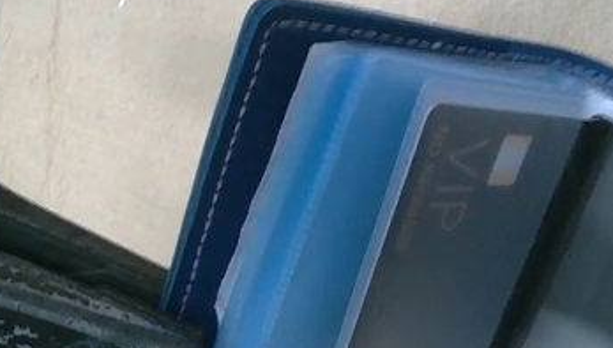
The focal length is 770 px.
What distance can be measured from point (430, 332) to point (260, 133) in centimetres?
5.9

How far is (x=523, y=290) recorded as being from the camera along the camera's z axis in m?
0.175

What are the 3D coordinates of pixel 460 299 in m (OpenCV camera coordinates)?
(0.033, 0.027, 0.162)

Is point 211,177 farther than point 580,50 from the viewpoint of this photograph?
No

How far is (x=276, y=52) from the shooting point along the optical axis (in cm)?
12.9

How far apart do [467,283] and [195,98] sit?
0.136 m

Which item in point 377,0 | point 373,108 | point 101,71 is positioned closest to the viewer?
point 373,108

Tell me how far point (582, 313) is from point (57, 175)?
0.229 metres

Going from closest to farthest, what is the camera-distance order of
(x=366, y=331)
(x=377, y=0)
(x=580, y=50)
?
(x=366, y=331) → (x=580, y=50) → (x=377, y=0)

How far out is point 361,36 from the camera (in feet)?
0.431

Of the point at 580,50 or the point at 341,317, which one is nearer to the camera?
the point at 341,317

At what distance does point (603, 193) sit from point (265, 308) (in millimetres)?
79

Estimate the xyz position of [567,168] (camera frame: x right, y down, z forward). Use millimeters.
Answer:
(57, -1, 161)

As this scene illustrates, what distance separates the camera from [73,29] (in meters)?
0.311

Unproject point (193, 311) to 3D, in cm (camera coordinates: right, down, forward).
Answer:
(-2.1, 2.7, 15.2)

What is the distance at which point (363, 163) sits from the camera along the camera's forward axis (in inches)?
5.19

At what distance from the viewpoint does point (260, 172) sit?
0.139 meters

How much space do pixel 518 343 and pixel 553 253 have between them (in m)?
0.026

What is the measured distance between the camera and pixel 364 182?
13.4 centimetres

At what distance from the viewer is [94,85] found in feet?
1.004

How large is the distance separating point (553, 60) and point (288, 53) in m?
0.072

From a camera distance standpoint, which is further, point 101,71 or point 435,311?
point 101,71

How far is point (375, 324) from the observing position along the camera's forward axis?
0.489ft
